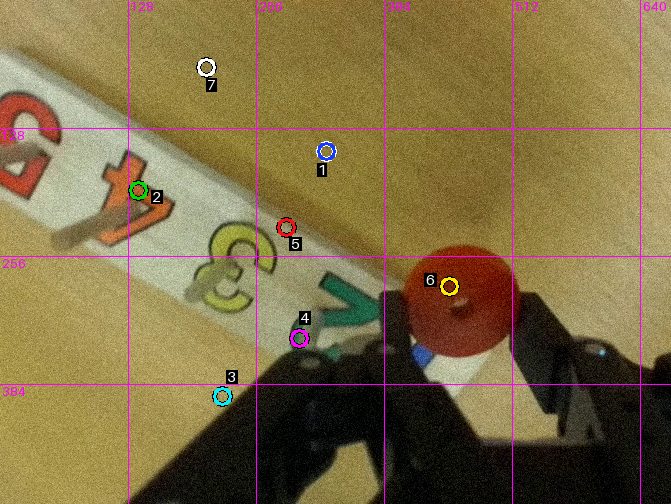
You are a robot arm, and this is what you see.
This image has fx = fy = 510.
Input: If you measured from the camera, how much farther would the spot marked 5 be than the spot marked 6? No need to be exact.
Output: The spot marked 5 is farther by 0.04m.
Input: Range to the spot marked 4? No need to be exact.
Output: 0.21m, roughly.
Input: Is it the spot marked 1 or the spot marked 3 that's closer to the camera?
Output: The spot marked 1, I think.
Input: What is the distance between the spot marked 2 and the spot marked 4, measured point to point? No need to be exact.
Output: The distance is about 0.08m.
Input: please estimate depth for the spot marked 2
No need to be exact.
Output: The spot marked 2 sits about 0.20m away.
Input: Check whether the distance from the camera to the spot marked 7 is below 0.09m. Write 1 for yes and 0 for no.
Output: 0
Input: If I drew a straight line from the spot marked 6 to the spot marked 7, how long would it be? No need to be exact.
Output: Close to 0.12m.
